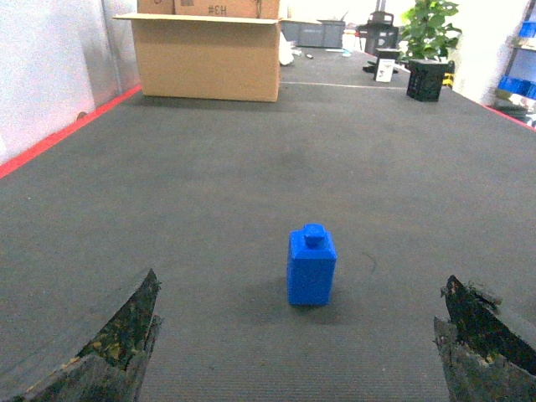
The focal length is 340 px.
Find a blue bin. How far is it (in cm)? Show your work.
Position in the image: (311, 249)
Opposite edges: (287, 264), (335, 264)
Size in the image = 335 - 287 = 48 px
Physical size ≈ 5.0 cm
Depth = focal length × physical size / size in the image = 340 × 5.0 / 48 = 35.4 cm
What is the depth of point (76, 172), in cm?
64.7
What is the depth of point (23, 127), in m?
0.738
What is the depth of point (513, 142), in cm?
91.3
